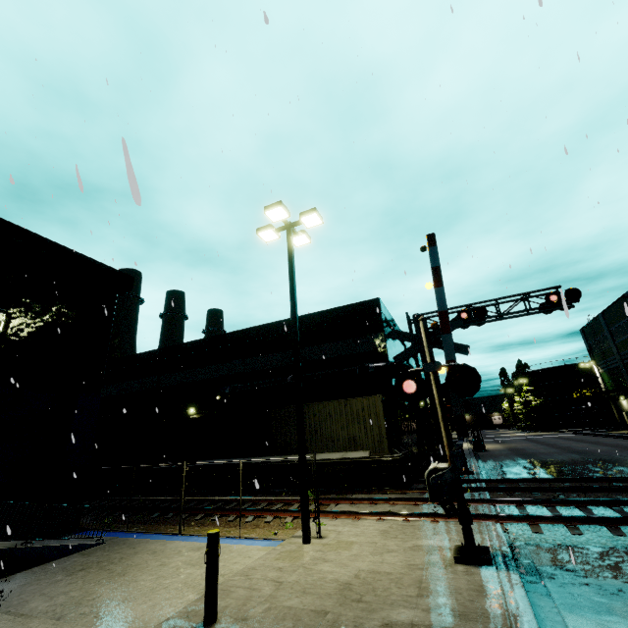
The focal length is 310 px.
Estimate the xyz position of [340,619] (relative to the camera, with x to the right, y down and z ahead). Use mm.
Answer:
(385, 4521, 4645)

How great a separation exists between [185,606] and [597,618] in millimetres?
6434

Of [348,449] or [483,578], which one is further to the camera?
[348,449]

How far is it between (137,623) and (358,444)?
1078 centimetres

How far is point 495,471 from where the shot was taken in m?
18.9

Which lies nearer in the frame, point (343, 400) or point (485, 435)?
point (343, 400)

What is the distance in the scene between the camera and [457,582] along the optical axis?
5465 mm

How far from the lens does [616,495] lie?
1073 cm

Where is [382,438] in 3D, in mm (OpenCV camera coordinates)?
(3114, 5667, 14336)

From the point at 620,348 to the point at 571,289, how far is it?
1415 inches

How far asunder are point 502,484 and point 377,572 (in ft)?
34.5

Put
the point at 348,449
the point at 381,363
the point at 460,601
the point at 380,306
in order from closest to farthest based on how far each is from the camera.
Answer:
the point at 460,601, the point at 348,449, the point at 381,363, the point at 380,306

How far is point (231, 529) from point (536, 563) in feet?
28.2

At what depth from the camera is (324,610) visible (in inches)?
193

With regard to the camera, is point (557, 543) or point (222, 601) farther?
point (557, 543)

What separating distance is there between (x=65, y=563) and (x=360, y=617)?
838cm

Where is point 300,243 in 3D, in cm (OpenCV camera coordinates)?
(-53, -279, 1248)

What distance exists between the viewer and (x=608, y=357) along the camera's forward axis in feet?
141

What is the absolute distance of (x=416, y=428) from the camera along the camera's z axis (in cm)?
2656

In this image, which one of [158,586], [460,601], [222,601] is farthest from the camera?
[158,586]

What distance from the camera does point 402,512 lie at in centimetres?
945

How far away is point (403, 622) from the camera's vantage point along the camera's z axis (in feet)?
14.6

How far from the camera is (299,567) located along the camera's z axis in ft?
21.7
